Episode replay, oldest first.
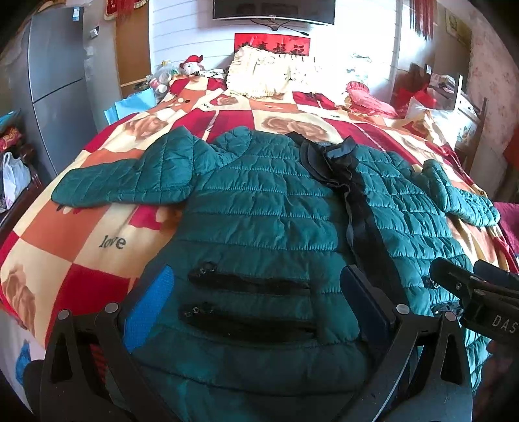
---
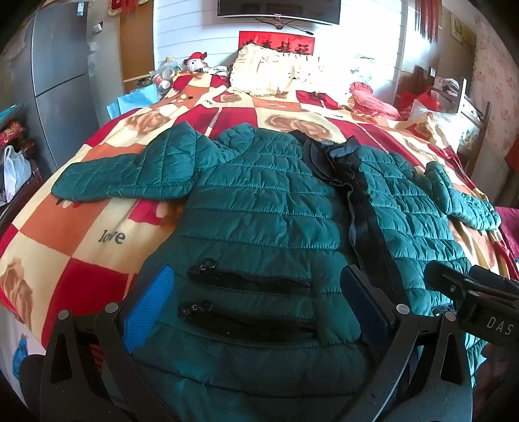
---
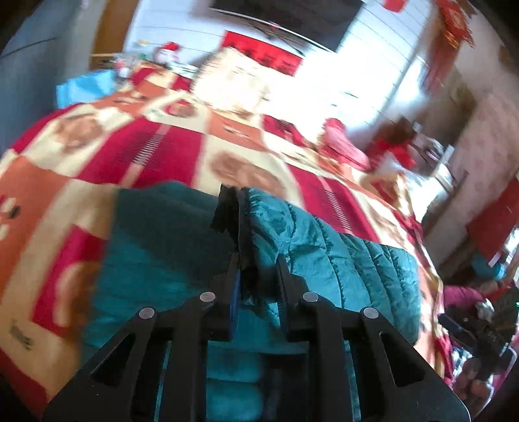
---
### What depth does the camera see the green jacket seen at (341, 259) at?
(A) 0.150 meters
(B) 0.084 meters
(A) 0.150 meters

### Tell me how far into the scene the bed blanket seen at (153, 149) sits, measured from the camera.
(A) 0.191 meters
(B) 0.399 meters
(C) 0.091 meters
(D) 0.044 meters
(B) 0.399 meters

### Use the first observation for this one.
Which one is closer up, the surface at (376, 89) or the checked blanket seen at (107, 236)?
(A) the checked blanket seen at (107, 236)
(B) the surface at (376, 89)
(A) the checked blanket seen at (107, 236)

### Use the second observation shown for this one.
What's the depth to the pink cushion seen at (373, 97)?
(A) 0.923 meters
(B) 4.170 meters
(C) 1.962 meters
(A) 0.923 meters

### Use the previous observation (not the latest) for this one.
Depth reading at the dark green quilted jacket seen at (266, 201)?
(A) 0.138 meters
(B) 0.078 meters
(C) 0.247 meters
(C) 0.247 meters

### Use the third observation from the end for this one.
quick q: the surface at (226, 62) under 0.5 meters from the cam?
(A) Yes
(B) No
(B) No

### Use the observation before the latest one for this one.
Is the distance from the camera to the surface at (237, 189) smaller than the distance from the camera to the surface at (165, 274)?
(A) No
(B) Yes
(A) No

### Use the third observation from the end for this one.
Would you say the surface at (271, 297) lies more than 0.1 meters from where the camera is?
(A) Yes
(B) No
(A) Yes

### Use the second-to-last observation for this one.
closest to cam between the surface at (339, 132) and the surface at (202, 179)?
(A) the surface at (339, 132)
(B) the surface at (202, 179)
(B) the surface at (202, 179)

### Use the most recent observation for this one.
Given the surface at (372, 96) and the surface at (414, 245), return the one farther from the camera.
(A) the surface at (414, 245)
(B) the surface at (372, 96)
(B) the surface at (372, 96)

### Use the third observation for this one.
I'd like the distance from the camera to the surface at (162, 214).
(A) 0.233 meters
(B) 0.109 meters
(A) 0.233 meters

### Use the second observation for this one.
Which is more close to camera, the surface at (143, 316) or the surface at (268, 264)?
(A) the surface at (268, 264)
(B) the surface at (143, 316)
(B) the surface at (143, 316)

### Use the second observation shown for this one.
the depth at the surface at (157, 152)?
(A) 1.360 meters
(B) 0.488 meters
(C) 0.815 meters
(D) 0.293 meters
(D) 0.293 meters

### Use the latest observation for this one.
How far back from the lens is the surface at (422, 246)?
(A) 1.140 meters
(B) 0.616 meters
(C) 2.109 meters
(B) 0.616 meters

